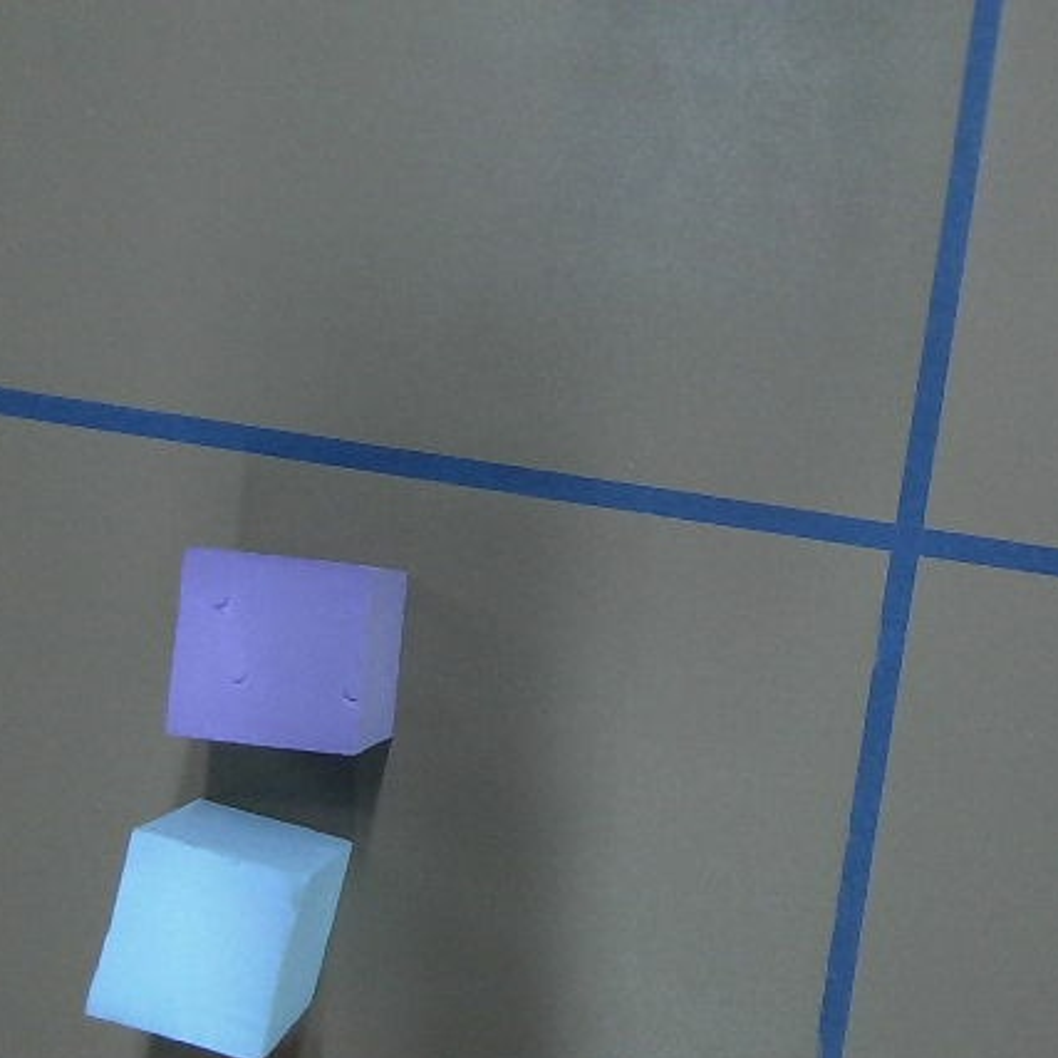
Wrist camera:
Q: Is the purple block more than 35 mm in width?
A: yep
